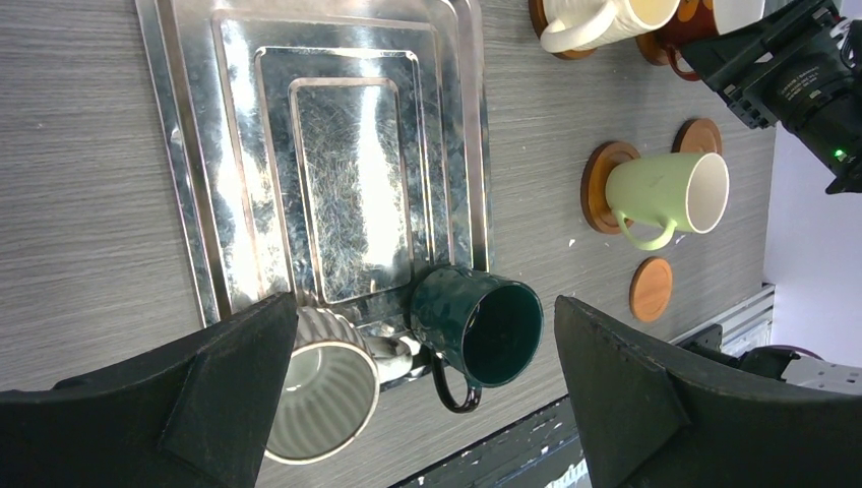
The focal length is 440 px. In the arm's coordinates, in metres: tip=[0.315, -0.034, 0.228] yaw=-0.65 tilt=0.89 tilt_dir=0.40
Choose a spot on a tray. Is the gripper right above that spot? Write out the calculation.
Tray: pixel (321, 94)
Where the gripper would land: (277, 239)
Error right in the picture: about 0.035 m
Error up in the picture: about 0.109 m
Picture right, in the arm's axes = (cos(yaw), sin(yaw)) = (cos(-0.65), sin(-0.65)) = (0.796, -0.605)
Picture up, in the arm's axes = (-sin(yaw), cos(yaw)) = (0.605, 0.796)
Move = error right * picture right + error up * picture up = 0.035 * (0.796, -0.605) + 0.109 * (0.605, 0.796) = (0.094, 0.066) m
New position = tip + move = (0.315, -0.034) + (0.094, 0.066) = (0.409, 0.032) m
Length of the move = sqrt(0.094^2 + 0.066^2) = 0.115 m
Lined up (within 0.02 m)? 0.115 >= 0.02, so no
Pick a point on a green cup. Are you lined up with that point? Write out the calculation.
Green cup: pixel (498, 336)
Where the gripper would land: (277, 239)
Error right in the picture: about 0.178 m
Error up in the picture: about -0.094 m
Picture right, in the arm's axes = (cos(yaw), sin(yaw)) = (cos(-0.65), sin(-0.65)) = (0.796, -0.605)
Picture up, in the arm's axes = (-sin(yaw), cos(yaw)) = (0.605, 0.796)
Move = error right * picture right + error up * picture up = 0.178 * (0.796, -0.605) + (-0.094) * (0.605, 0.796) = (0.085, -0.183) m
New position = tip + move = (0.315, -0.034) + (0.085, -0.183) = (0.400, -0.217) m
Length of the move = sqrt(0.085^2 + (-0.183)^2) = 0.202 m
Lined up (within 0.02 m)? 0.202 >= 0.02, so no
